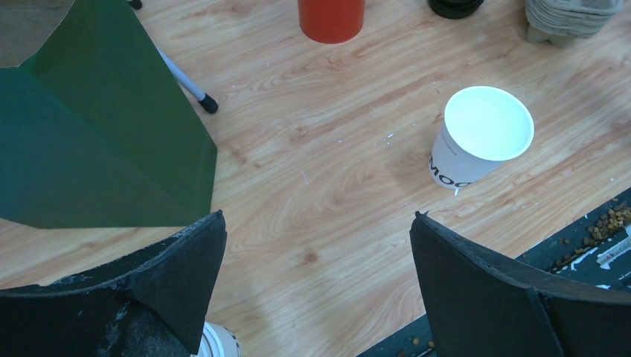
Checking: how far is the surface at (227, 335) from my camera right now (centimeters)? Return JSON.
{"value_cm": 31.2}
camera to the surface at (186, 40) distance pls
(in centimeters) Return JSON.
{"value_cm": 52.0}
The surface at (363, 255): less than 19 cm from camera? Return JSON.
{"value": false}
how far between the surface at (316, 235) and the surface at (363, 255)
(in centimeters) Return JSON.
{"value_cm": 6.1}
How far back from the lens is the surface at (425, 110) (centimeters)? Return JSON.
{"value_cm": 45.9}
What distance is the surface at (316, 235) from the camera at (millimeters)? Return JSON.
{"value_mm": 392}
